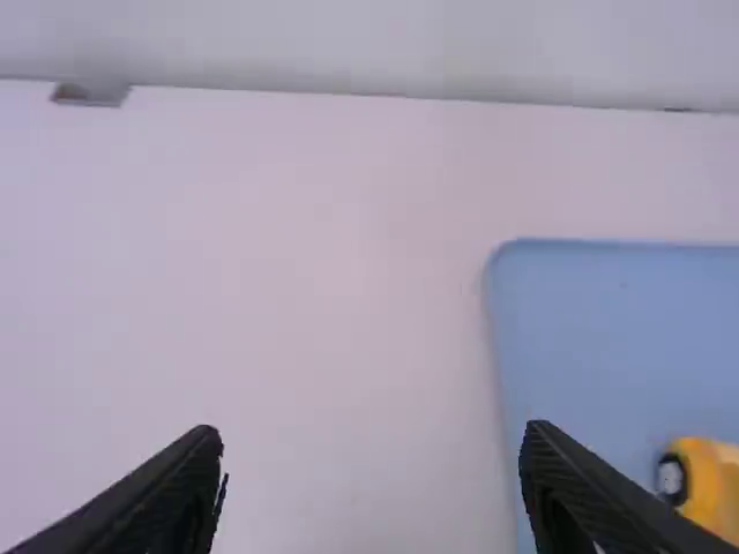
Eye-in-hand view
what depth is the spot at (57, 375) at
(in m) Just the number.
0.284
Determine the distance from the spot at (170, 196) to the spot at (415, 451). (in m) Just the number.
0.270
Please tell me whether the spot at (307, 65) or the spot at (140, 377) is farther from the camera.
spot at (307, 65)
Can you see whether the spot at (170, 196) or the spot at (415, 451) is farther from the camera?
spot at (170, 196)
